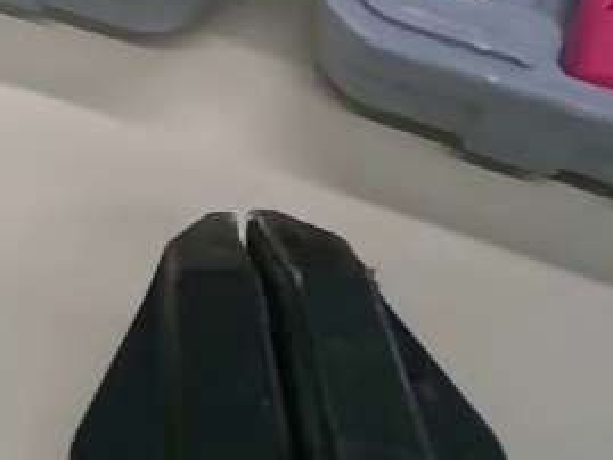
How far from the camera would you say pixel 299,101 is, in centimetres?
about 13 cm
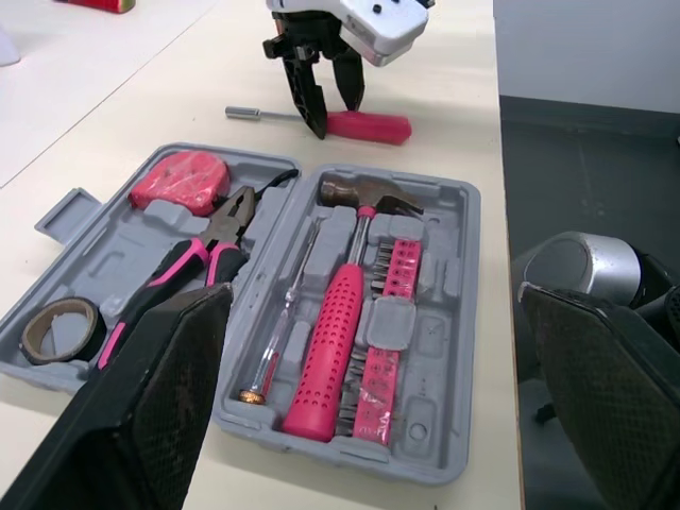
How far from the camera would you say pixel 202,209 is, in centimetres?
about 29 cm
